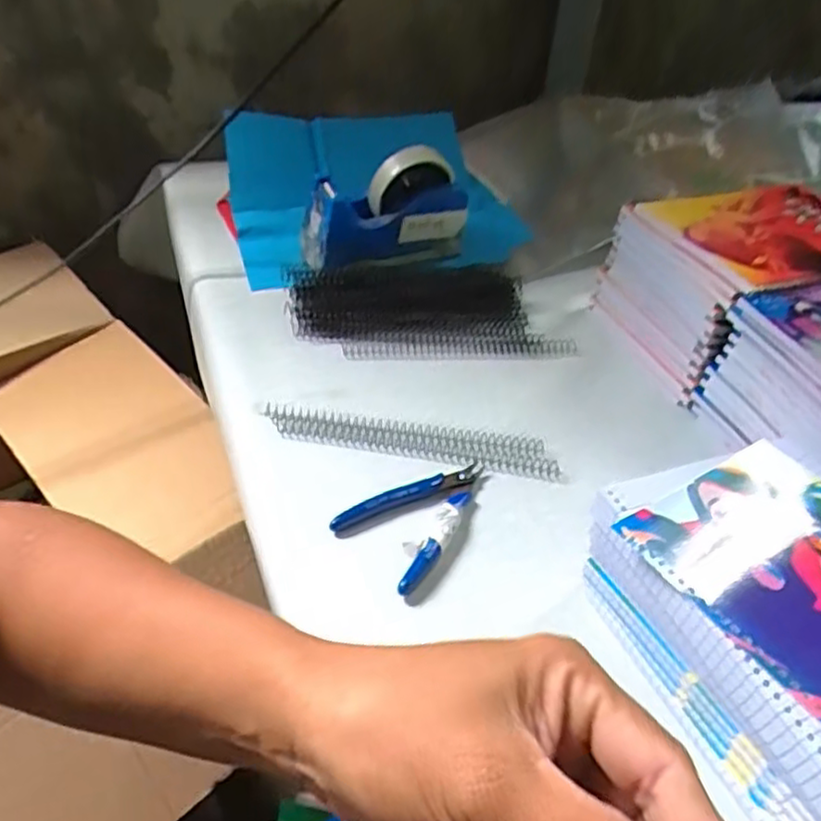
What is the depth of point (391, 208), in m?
0.656
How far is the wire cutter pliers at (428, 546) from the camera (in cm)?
46.7
